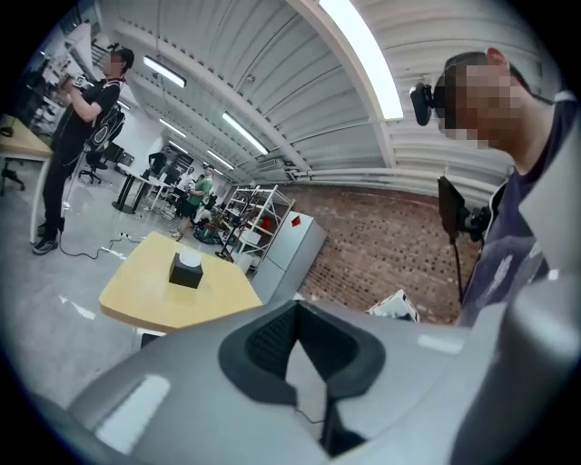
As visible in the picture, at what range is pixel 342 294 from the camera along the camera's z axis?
5.709 ft

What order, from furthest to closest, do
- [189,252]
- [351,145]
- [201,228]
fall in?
[201,228]
[351,145]
[189,252]

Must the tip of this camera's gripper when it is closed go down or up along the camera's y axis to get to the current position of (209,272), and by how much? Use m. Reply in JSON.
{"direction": "down", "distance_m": 0.155}

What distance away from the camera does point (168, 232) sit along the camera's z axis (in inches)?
89.72

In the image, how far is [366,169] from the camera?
5.869 feet

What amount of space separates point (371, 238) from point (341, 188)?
1183 millimetres

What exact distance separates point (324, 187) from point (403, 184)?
1.548m

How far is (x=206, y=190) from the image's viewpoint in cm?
238.0

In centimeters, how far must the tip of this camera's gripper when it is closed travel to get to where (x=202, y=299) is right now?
49.4

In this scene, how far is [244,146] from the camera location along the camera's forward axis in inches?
142.92

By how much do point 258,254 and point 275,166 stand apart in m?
2.311

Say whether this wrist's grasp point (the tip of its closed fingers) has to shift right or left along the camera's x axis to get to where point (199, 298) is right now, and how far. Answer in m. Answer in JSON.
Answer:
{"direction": "left", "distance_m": 0.346}

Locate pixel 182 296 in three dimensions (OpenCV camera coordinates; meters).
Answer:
(-0.371, 0.218, 0.364)

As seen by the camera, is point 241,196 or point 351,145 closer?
point 351,145

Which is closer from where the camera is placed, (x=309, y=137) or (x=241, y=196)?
(x=309, y=137)

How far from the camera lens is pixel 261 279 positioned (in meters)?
2.026

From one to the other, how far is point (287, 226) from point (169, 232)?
246.9 cm

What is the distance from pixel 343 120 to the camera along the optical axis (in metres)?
1.561

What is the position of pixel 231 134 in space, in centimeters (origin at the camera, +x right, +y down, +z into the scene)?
(-177.9, -278.7, 326.2)

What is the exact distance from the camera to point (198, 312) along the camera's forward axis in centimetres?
34.7

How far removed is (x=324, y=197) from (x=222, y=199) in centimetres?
551.1

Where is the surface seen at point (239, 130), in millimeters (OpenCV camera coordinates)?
(-1061, -2004, 2242)

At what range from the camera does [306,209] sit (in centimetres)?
291.4

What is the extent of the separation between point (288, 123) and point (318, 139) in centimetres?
61.3

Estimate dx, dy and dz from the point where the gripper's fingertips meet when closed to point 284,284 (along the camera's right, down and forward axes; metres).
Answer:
(-0.131, 0.708, 1.789)

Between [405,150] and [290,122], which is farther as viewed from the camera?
[290,122]

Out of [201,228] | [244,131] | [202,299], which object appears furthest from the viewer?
[201,228]
